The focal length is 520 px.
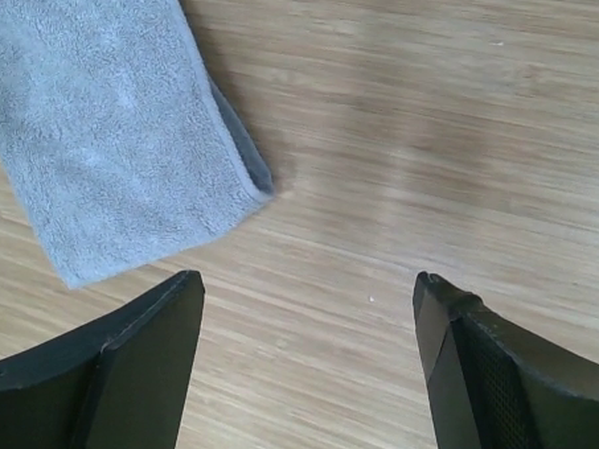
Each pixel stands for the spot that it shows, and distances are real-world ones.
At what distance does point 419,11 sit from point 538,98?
56 millimetres

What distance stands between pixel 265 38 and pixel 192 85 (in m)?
0.04

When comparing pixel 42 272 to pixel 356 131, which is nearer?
pixel 356 131

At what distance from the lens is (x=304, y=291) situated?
0.25m

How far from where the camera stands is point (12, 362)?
0.274ft

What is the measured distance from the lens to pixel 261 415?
28.4 centimetres

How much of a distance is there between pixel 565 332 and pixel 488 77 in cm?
10.9

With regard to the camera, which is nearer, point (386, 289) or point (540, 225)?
point (540, 225)

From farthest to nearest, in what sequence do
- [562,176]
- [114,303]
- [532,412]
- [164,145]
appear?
[114,303] > [164,145] > [562,176] > [532,412]

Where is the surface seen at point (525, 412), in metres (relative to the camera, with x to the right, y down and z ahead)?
(0.032, 0.027, 0.073)

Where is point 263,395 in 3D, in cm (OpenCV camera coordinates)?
(-1.9, 9.2, 28.0)

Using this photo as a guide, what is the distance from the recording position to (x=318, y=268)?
24.6 centimetres

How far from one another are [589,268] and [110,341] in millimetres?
183

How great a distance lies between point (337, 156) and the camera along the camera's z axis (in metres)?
0.23

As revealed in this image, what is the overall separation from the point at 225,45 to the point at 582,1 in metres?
0.14

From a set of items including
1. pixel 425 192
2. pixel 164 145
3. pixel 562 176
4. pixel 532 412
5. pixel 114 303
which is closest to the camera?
pixel 532 412

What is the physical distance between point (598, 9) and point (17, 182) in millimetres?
278

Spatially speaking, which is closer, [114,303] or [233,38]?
[233,38]

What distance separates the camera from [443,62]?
0.20 metres

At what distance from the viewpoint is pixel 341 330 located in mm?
250

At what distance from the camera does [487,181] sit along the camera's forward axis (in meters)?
0.21

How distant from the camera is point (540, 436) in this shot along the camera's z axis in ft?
0.23

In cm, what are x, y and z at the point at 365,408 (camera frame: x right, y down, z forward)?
(3.3, 9.2, 25.8)
